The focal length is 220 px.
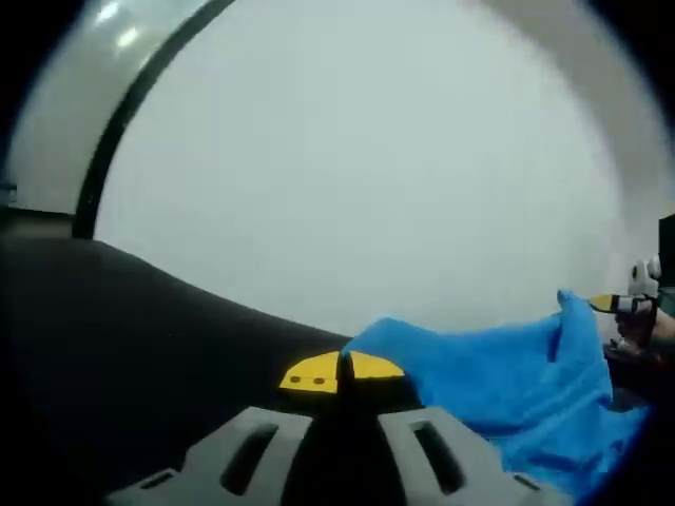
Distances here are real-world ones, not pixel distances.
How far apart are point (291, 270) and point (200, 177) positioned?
0.743 feet

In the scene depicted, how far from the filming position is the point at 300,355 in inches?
9.02

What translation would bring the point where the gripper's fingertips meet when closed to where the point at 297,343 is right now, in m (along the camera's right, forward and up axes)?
(-0.053, 0.136, -0.061)

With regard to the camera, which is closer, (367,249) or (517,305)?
(367,249)

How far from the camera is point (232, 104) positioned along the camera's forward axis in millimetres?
309

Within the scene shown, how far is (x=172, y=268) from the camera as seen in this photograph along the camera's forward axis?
1.006 ft

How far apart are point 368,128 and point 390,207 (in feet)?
0.483

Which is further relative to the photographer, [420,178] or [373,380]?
[420,178]

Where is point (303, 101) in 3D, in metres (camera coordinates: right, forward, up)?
(-0.070, 0.327, 0.271)

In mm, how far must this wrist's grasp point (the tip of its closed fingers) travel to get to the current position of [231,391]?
94

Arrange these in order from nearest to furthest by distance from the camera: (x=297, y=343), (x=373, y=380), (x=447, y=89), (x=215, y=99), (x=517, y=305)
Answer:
(x=373, y=380) < (x=297, y=343) < (x=215, y=99) < (x=447, y=89) < (x=517, y=305)

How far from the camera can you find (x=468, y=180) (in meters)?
0.378

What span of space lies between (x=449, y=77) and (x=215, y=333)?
66.5 centimetres

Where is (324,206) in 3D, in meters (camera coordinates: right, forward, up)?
(-0.028, 0.342, 0.074)

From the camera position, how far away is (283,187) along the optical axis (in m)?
0.331

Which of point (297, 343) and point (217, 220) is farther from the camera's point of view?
point (217, 220)

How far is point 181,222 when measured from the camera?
307mm

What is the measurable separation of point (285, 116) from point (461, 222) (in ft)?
1.228

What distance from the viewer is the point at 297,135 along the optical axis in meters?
0.330

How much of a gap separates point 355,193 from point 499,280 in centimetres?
36.6

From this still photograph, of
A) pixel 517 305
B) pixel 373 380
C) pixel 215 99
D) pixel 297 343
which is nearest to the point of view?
pixel 373 380

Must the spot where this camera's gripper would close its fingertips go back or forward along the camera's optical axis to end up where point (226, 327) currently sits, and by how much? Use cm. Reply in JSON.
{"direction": "forward", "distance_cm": 10.2}

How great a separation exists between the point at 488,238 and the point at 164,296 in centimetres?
57.3

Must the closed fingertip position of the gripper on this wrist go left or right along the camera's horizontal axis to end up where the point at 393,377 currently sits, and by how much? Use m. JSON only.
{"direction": "right", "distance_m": 0.023}

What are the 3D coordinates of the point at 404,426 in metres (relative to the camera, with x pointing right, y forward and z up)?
(0.018, 0.050, -0.051)

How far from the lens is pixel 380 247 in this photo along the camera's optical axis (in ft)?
1.175

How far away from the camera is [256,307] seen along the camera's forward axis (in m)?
0.333
